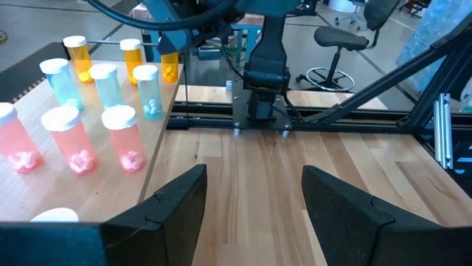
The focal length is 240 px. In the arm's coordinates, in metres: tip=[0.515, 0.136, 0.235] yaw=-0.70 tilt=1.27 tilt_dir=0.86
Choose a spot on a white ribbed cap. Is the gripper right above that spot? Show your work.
White ribbed cap: pixel (72, 41)
Spot straight below the gripper: below the image
Error right in the image ≈ -0.243 m
Error up in the image ≈ 0.268 m
Image right, in the arm's axes = (cos(yaw), sin(yaw)) = (cos(-0.70), sin(-0.70)) = (0.765, -0.644)
Image up, in the arm's axes = (-sin(yaw), cos(yaw)) = (0.644, 0.765)
Move = error right * image right + error up * image up = -0.243 * (0.765, -0.644) + 0.268 * (0.644, 0.765) = (-0.013, 0.362) m
Target = tip + move = (0.515, 0.136) + (-0.013, 0.362) = (0.502, 0.498) m
Length of the move = sqrt((-0.013)^2 + 0.362^2) = 0.362 m
Lined up (within 0.02 m)? 0.362 >= 0.02, so no
